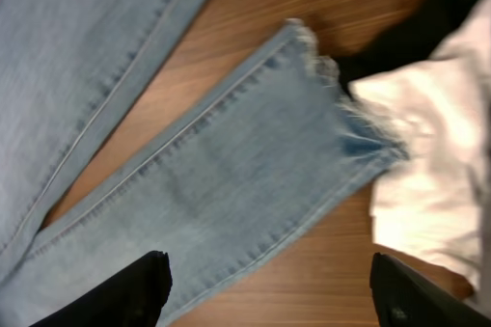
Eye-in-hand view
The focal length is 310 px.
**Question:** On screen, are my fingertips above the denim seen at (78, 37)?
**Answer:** no

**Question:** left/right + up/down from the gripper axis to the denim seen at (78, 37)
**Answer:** left 17.7 centimetres; up 4.9 centimetres

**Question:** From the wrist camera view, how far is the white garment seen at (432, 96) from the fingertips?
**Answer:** 17.0 centimetres

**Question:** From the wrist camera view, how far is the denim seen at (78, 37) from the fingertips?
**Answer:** 29.5 centimetres

